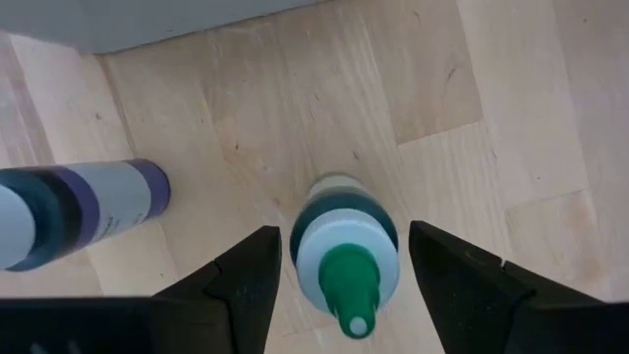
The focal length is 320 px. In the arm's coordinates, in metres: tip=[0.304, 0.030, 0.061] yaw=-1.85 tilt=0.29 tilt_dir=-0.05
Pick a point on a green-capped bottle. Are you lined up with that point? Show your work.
Green-capped bottle: pixel (346, 258)
Where the gripper would land: (346, 232)
Offset right in the image: about -0.001 m
Offset up in the image: about 0.003 m
Image right, in the arm's axes = (cos(yaw), sin(yaw)) = (cos(-1.85), sin(-1.85)) = (-0.276, -0.961)
Image up, in the arm's axes = (-sin(yaw), cos(yaw)) = (0.961, -0.276)
Move = offset right * image right + offset up * image up = -0.001 * (-0.276, -0.961) + 0.003 * (0.961, -0.276) = (0.003, 0.000) m
Target = tip + move = (0.304, 0.030) + (0.003, 0.000) = (0.307, 0.030) m
Distance to move = sqrt(0.003^2 + 0.000^2) = 0.003 m
Lined up (within 0.02 m)? 0.003 < 0.02, so yes
